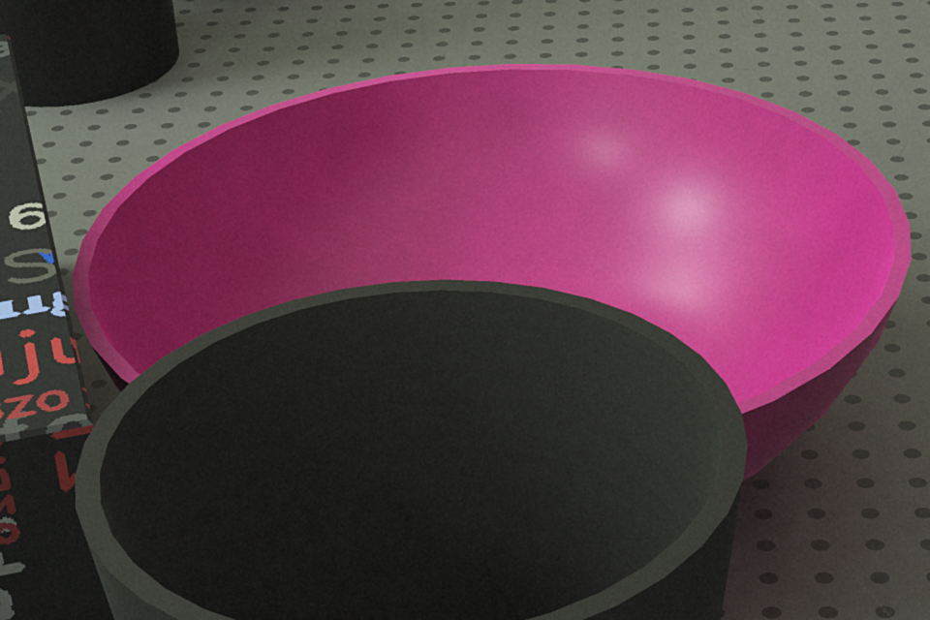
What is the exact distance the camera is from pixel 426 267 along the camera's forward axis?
477 millimetres

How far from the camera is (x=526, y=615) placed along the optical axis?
0.32 metres

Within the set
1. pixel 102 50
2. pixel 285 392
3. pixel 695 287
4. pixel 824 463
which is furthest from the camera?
pixel 102 50

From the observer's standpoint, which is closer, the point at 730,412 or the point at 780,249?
the point at 730,412

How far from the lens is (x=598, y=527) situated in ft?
0.99

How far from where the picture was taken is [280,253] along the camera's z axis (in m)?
0.47

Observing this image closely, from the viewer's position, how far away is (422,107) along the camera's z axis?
0.48 m

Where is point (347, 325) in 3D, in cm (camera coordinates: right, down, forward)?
(-1.6, 0.2, 29.9)

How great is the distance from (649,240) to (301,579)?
182 millimetres

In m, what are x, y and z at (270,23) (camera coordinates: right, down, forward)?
(-0.057, -0.084, 0.636)

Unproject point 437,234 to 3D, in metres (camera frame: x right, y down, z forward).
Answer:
(-0.006, -0.017, 0.480)

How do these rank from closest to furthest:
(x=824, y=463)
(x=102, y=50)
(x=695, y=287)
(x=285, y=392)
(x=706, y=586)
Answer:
(x=706, y=586)
(x=285, y=392)
(x=824, y=463)
(x=695, y=287)
(x=102, y=50)

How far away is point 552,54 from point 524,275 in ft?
0.47

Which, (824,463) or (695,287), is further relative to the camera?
(695,287)

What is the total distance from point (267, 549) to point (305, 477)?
1.1cm

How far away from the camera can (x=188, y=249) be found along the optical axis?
1.478 feet

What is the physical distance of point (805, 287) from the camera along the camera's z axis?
0.44 metres

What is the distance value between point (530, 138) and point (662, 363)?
0.674ft

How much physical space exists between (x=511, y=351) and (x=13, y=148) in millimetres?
168

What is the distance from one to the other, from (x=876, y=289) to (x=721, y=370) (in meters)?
0.05

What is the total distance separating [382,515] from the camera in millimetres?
311

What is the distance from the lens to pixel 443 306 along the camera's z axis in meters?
0.30
